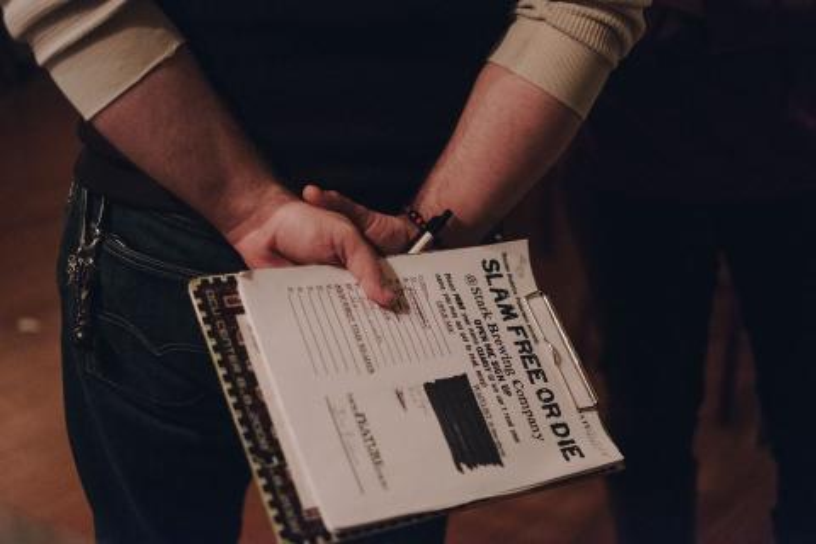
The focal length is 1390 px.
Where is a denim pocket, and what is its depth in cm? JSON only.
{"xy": [152, 313], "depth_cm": 124.5}
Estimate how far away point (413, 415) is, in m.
1.153
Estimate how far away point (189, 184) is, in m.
1.185
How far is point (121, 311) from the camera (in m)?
1.259
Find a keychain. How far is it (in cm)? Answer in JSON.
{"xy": [84, 271], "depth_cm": 125.9}
